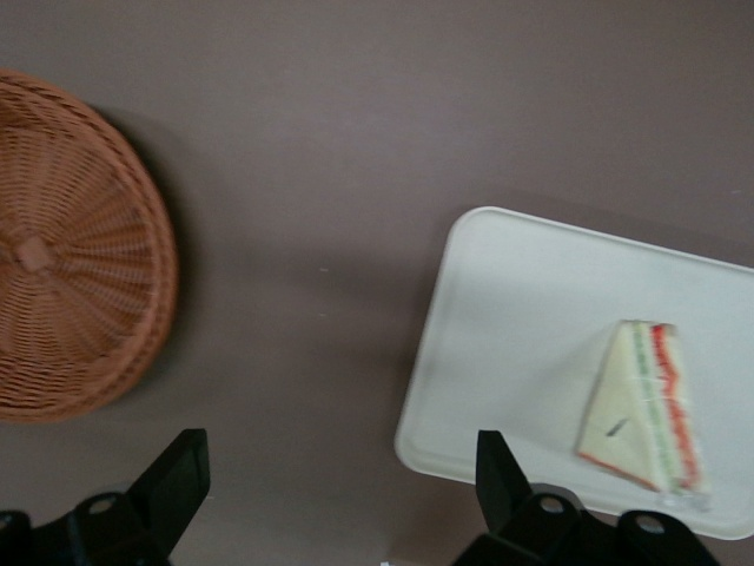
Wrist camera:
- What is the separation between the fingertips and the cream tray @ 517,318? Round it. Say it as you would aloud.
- thirty centimetres
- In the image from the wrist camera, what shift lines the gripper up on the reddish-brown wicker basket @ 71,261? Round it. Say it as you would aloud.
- twenty-seven centimetres left, then four centimetres up
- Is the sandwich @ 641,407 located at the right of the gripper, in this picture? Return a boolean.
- true
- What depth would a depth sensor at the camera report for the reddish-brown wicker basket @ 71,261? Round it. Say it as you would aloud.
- forty-one centimetres
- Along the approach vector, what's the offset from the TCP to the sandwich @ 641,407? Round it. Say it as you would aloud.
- twenty centimetres
